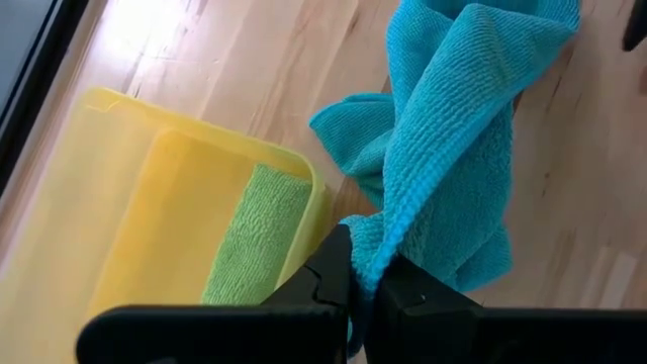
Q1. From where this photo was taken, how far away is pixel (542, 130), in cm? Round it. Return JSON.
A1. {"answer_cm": 20}

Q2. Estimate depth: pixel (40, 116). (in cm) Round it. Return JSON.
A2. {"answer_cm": 31}

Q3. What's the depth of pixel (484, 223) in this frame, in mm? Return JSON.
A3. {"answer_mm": 134}

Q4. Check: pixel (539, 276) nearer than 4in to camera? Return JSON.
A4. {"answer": false}

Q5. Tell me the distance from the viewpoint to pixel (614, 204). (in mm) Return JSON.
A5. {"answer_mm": 181}

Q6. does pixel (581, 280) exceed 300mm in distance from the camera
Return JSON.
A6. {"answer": false}

